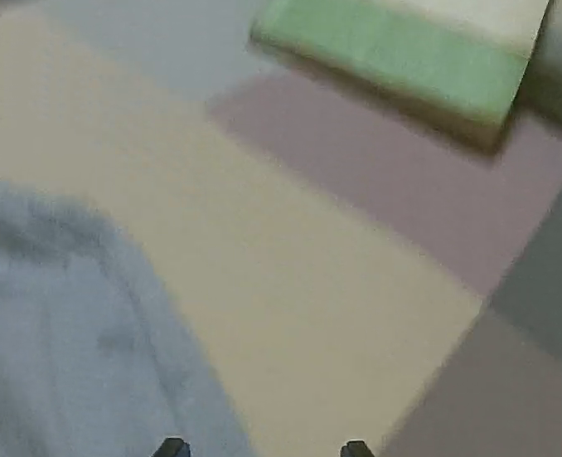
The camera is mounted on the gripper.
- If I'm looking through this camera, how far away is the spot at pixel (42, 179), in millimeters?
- From the viewpoint of this photo, the spot at pixel (42, 179) is 261 mm away.
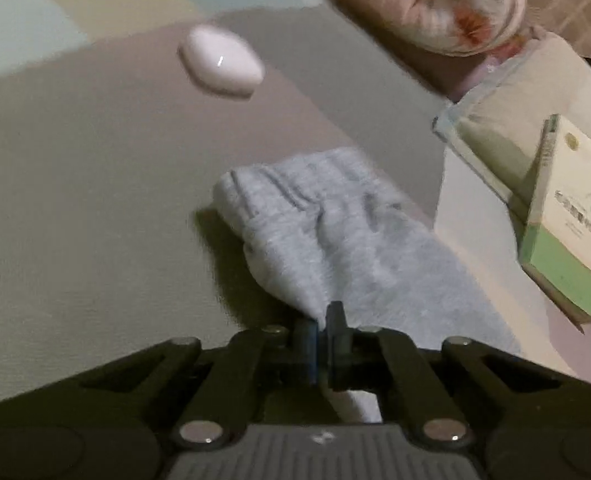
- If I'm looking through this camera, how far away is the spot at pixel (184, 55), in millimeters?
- From the viewpoint of this photo, the spot at pixel (184, 55) is 229 mm away.
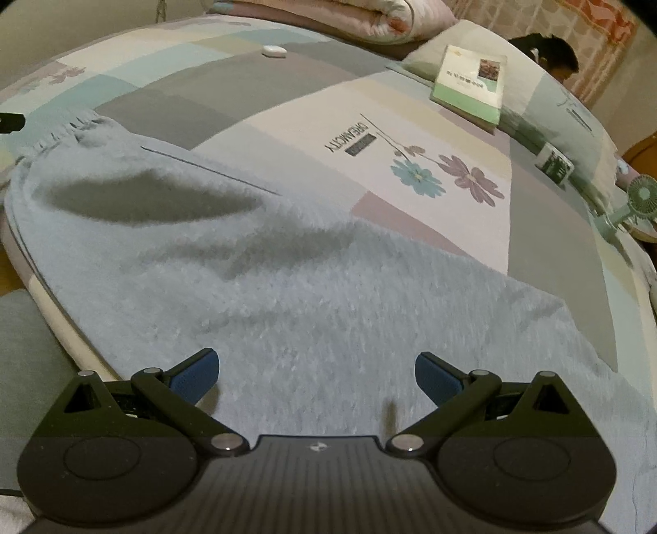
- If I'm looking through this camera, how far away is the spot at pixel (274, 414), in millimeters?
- From the viewpoint of this photo, the spot at pixel (274, 414) is 161 mm away.
